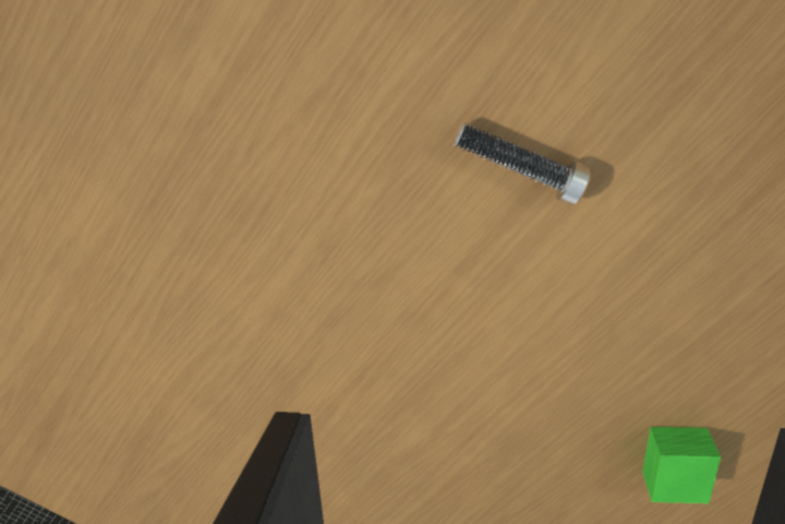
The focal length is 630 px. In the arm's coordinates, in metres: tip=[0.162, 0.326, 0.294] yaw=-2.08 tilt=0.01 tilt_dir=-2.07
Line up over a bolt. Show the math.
Bolt: at (527, 163)
Going straight down, the gripper lands at: (500, 135)
Offset right in the image ≈ 0.011 m
Offset up in the image ≈ -0.009 m
Image right, in the arm's axes = (cos(yaw), sin(yaw)) = (cos(-2.08), sin(-2.08)) = (-0.487, -0.873)
Image up, in the arm's axes = (-sin(yaw), cos(yaw)) = (0.873, -0.487)
Move = offset right × image right + offset up × image up = 0.011 × (-0.487, -0.873) + (-0.009) × (0.873, -0.487) = (-0.013, -0.005) m
New position = tip + move = (0.162, 0.326) + (-0.013, -0.005) = (0.149, 0.321) m
Distance to move = √((-0.013)² + (-0.005)²) = 0.014 m
Lined up before moving (within 0.02 m)? 0.014 < 0.02, so yes
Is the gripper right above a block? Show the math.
Block: at (680, 464)
Going straight down, the gripper lands at: (500, 135)
Offset right in the image ≈ 0.099 m
Offset up in the image ≈ -0.168 m
Image right, in the arm's axes = (cos(yaw), sin(yaw)) = (cos(-2.08), sin(-2.08)) = (-0.487, -0.873)
Image up, in the arm's axes = (-sin(yaw), cos(yaw)) = (0.873, -0.487)
Move = offset right × image right + offset up × image up = 0.099 × (-0.487, -0.873) + (-0.168) × (0.873, -0.487) = (-0.195, -0.005) m
New position = tip + move = (0.162, 0.326) + (-0.195, -0.005) = (-0.033, 0.321) m
Distance to move = √((-0.195)² + (-0.005)²) = 0.195 m
Lined up (within 0.02 m)? 0.195 ≥ 0.02, so no
